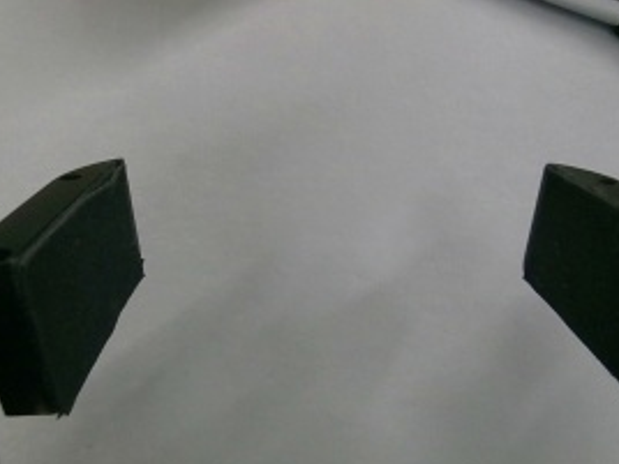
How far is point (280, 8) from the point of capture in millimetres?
180

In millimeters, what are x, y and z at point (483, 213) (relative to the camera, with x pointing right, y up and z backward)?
(49, 5, -140)

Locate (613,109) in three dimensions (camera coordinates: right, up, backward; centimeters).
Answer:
(9.7, 3.9, -16.0)

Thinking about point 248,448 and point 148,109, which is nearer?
point 248,448

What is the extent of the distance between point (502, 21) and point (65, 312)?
17.1cm

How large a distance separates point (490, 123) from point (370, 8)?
63 mm

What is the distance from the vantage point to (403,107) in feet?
0.520

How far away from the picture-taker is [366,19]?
17.8cm

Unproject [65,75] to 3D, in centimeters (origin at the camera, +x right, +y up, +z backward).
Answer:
(-8.0, 5.1, -16.3)

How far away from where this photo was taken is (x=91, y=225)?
8.3 cm

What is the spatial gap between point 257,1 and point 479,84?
84 mm

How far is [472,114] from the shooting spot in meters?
0.158

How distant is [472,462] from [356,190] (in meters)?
0.075

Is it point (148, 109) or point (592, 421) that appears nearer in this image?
point (592, 421)

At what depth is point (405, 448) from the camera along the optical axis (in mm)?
111

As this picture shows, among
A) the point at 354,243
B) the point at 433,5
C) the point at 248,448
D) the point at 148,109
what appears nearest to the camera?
the point at 248,448

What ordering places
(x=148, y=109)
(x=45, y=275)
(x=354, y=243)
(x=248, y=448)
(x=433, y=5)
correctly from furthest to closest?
1. (x=433, y=5)
2. (x=148, y=109)
3. (x=354, y=243)
4. (x=248, y=448)
5. (x=45, y=275)

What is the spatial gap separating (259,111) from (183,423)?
0.305ft

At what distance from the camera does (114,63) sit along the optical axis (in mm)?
166

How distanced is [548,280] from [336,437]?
5.6cm

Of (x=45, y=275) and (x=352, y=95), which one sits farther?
(x=352, y=95)

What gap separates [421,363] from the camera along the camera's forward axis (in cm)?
12.0

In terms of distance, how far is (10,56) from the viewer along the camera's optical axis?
0.167 meters
